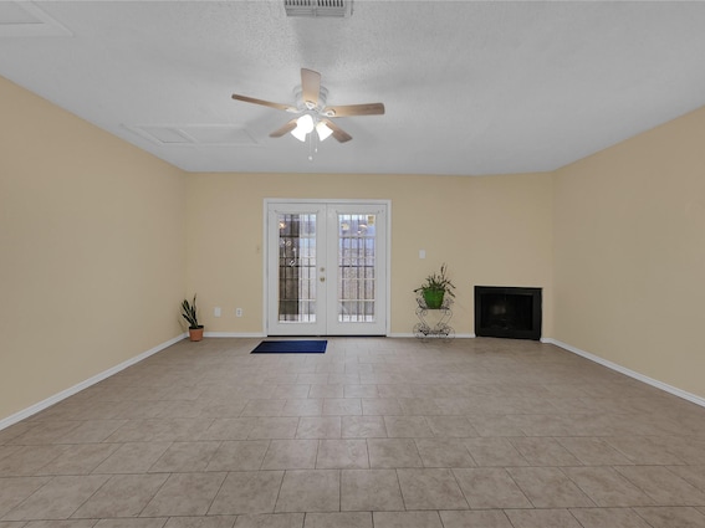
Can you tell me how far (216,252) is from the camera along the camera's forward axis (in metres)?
5.31

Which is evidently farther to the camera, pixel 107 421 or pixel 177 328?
pixel 177 328

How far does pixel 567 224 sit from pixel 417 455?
4082 mm

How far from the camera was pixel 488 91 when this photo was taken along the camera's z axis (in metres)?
2.67

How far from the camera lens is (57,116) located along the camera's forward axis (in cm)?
301

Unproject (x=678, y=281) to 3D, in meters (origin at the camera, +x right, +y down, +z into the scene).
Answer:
(3.02, 0.16, 3.11)

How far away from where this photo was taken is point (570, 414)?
2733 mm

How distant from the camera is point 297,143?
395 cm

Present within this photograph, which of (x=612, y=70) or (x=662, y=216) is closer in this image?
(x=612, y=70)

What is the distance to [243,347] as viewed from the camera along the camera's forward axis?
477 cm

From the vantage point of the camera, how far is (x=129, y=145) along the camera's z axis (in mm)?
3958

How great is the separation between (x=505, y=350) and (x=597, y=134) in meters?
2.81

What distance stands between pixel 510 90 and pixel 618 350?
125 inches

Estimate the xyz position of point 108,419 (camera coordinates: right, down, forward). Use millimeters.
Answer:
(-1911, 1219, 2681)

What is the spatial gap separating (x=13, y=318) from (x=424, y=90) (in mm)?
3611

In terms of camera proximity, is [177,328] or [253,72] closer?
[253,72]

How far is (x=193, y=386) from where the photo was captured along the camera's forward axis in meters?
3.34

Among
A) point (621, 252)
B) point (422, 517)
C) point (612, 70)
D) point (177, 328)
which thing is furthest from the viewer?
point (177, 328)

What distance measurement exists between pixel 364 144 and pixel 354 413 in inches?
113

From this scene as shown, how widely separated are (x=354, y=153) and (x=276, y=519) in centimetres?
374

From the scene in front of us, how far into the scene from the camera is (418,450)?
223cm

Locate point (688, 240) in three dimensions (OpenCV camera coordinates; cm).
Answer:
(303, -21, 302)

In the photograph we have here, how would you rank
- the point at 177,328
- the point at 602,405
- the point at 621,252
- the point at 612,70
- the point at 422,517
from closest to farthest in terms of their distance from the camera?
the point at 422,517 → the point at 612,70 → the point at 602,405 → the point at 621,252 → the point at 177,328
